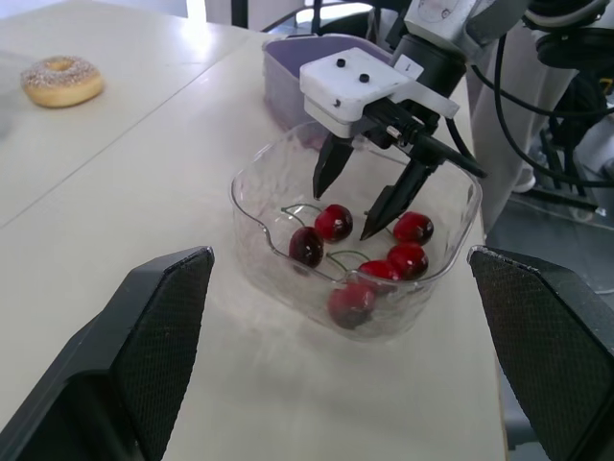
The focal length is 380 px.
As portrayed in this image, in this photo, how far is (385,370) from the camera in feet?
0.791

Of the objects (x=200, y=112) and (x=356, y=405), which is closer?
(x=356, y=405)

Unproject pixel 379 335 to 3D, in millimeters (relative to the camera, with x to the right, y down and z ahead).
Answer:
(49, 72, 259)

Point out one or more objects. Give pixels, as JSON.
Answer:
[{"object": "clear bowl", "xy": [246, 192]}]

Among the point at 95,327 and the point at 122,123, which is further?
the point at 122,123

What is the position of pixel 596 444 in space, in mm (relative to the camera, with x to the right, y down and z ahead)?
(48, 36, 63)

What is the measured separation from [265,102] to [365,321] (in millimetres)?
349

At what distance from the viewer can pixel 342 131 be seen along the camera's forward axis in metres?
0.225

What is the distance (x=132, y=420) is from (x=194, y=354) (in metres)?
0.026

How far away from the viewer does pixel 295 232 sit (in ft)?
0.957

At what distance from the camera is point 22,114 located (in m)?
0.425

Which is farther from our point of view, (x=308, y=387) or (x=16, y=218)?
(x=16, y=218)

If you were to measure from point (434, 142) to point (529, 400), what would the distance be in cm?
16.3

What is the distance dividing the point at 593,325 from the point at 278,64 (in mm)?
400

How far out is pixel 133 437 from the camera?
62 mm

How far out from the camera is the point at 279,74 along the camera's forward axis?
408 mm

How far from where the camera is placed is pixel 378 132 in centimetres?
25.4

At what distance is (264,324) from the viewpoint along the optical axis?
25.8 cm
